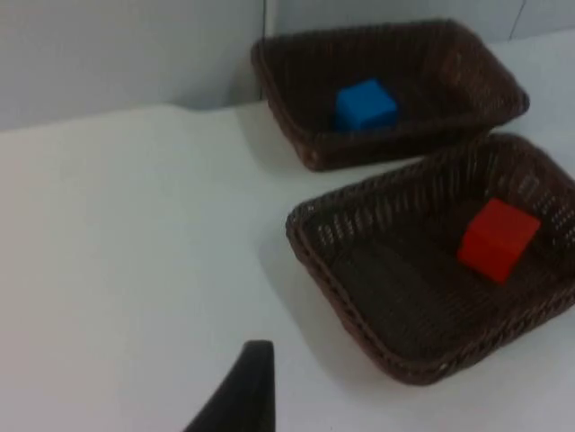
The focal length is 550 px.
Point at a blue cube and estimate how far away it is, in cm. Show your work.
Location: (364, 105)
Endpoints: (336, 109), (394, 100)
Span in the image = √((394 − 336)² + (109 − 100)²) = 59 px
Physical span ≈ 6.3 cm
Distance from the camera = focal length × physical span / span in the image = 550 × 6.3 / 59 = 58.7 cm
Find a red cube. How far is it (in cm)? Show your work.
Location: (501, 229)
Endpoints: (478, 271), (514, 207)
Span in the image = √((514 − 478)² + (271 − 207)²) = 73 px
Physical span ≈ 6.8 cm
Distance from the camera = focal length × physical span / span in the image = 550 × 6.8 / 73 = 51.2 cm
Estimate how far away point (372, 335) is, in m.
0.420
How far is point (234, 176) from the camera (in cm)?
60.8
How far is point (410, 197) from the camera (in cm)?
55.4
